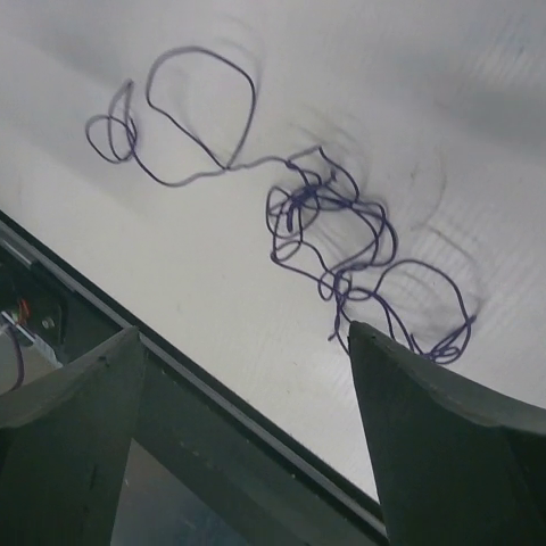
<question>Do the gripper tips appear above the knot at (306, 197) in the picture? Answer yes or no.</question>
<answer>no</answer>
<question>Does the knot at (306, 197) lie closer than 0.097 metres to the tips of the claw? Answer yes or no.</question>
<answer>no</answer>
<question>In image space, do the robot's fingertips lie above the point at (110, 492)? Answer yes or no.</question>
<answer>yes</answer>
